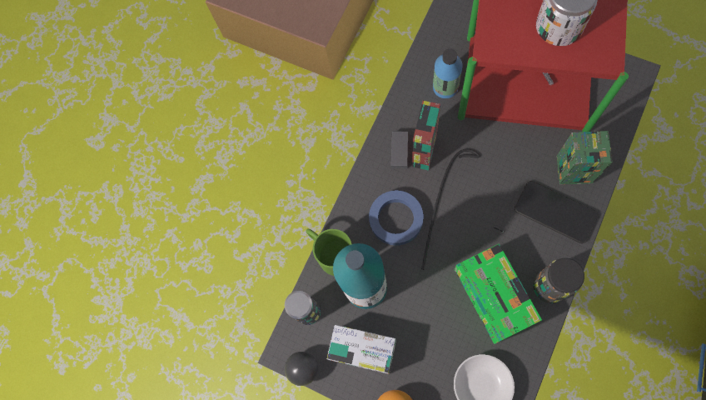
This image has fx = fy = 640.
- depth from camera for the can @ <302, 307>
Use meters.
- around 1.21 m
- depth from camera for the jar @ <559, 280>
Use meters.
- around 1.17 m
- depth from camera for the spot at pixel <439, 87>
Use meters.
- around 1.41 m
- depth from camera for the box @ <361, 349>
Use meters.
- around 1.23 m
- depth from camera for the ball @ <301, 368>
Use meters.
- around 1.24 m
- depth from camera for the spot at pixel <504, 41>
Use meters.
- around 1.19 m
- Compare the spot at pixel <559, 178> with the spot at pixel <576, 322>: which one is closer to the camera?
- the spot at pixel <559, 178>
